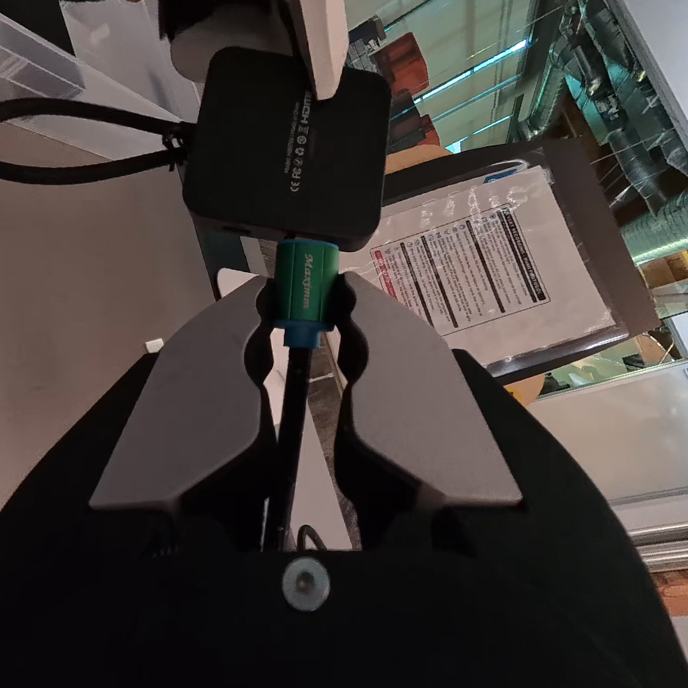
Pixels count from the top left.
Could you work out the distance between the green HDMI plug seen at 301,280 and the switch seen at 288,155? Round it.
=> 4 centimetres.
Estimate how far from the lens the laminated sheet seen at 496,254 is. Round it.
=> 49 centimetres.
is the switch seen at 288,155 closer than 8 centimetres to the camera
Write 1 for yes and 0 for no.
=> 0
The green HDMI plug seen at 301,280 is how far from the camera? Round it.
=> 12 centimetres.
